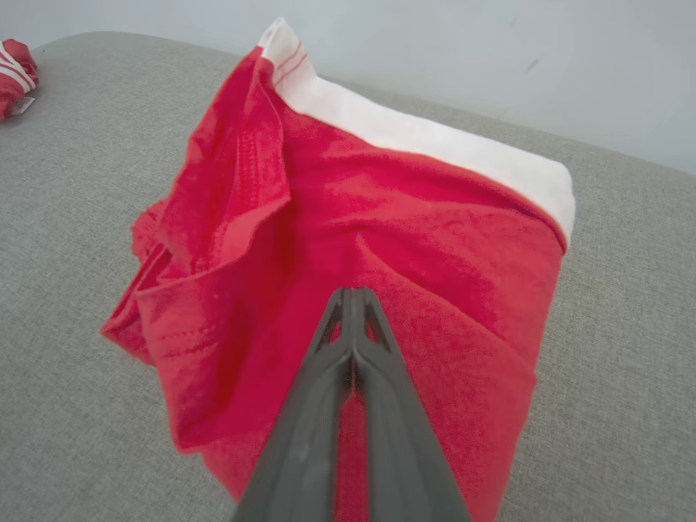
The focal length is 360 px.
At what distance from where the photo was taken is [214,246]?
0.385ft

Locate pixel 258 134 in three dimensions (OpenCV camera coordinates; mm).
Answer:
(-33, -47, 131)

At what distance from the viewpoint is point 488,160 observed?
0.438ft

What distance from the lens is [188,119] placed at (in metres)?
0.275

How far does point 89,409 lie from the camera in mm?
155

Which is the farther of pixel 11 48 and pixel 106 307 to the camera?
pixel 11 48

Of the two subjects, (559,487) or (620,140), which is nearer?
(559,487)

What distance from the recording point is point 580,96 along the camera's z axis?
0.356 meters

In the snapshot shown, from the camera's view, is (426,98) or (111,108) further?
(426,98)

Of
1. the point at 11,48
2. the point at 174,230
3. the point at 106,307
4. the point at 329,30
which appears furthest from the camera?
the point at 329,30

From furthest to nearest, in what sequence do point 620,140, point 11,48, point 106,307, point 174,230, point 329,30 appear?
1. point 329,30
2. point 620,140
3. point 11,48
4. point 106,307
5. point 174,230

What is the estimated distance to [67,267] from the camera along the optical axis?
0.641ft

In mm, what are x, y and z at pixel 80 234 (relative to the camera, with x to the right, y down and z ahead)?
(-156, -15, 208)

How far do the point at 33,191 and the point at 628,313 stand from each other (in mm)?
361

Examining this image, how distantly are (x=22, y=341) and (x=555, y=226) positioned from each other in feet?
0.808

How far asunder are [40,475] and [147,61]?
0.365 m

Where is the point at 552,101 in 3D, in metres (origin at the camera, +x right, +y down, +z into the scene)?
(0.223, -0.174, 0.372)

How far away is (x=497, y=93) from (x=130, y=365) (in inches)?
16.72

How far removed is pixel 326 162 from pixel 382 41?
348 millimetres

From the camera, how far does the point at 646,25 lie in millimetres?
290

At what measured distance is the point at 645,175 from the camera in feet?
0.811

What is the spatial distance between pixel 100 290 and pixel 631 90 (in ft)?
1.551

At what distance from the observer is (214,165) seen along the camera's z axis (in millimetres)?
128
